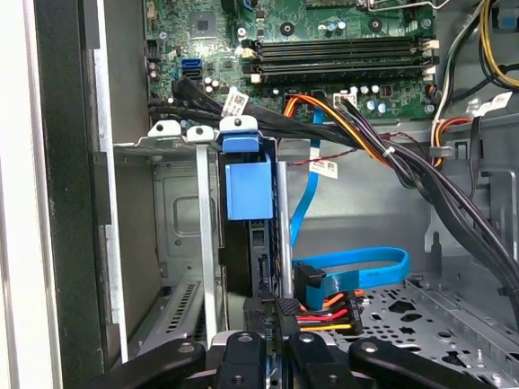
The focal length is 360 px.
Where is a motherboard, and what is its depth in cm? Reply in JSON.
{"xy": [271, 29], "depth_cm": 30.2}
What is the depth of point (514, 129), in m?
0.217
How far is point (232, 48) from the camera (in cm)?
30.2
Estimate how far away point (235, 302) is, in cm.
17.3
